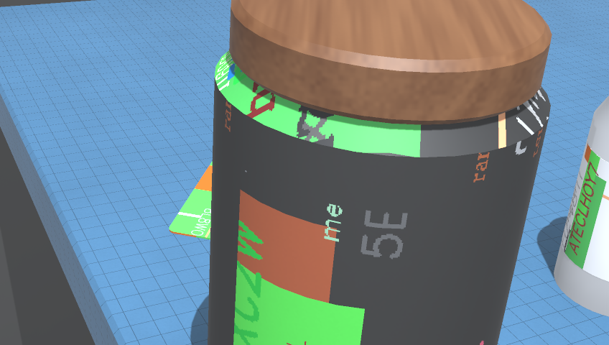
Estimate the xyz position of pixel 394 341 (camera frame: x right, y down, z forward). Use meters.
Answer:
(0.022, 0.041, 0.209)

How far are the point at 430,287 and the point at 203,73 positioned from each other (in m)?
0.333

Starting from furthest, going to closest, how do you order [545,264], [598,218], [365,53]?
1. [545,264]
2. [598,218]
3. [365,53]

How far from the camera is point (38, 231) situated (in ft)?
2.236

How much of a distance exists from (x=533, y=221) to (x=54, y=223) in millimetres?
211

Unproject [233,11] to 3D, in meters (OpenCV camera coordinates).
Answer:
(-0.017, -0.038, 0.205)

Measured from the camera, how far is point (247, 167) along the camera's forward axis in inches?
7.99

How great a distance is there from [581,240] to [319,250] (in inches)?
6.43

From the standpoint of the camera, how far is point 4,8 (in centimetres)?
58.8

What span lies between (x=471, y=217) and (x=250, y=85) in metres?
0.059

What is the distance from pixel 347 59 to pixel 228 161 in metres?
0.045

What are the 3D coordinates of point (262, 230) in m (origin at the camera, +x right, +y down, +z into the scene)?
(-0.010, 0.014, 0.206)

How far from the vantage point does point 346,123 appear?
0.615ft

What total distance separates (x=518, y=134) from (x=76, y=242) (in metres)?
0.209

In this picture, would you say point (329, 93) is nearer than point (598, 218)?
Yes

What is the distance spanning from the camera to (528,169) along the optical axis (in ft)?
0.676

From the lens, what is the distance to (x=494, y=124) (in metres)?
0.194

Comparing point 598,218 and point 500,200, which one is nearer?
point 500,200

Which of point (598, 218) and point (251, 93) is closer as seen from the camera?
point (251, 93)

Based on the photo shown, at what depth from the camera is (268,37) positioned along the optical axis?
190 mm

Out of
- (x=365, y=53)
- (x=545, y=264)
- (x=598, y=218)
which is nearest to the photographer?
(x=365, y=53)

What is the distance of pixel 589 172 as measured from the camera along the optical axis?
31.9 centimetres

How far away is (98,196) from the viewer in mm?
380
